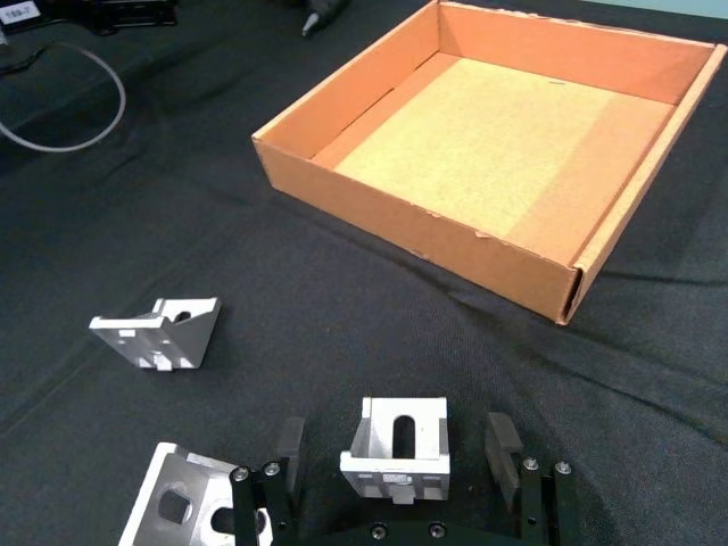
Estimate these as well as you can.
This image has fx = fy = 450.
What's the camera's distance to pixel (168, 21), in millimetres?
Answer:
297 millimetres
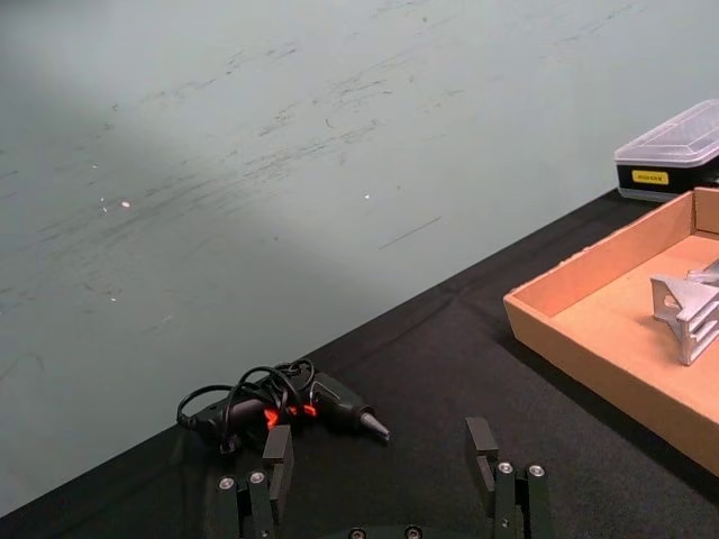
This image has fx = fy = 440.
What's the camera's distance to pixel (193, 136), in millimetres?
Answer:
595 millimetres
